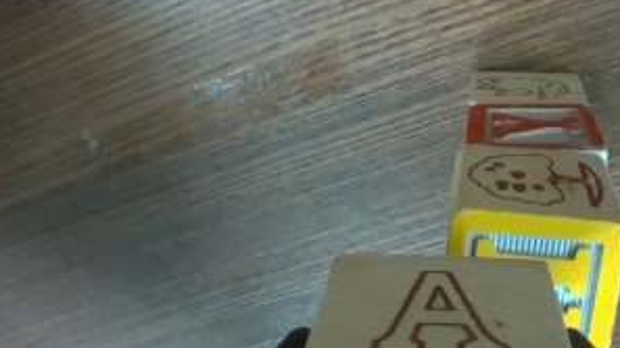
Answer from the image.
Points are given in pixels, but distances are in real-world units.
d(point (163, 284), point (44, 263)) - 4 centimeters
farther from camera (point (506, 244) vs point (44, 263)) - Point (44, 263)
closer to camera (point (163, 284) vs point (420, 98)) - Point (420, 98)
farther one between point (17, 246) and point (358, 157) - Point (17, 246)
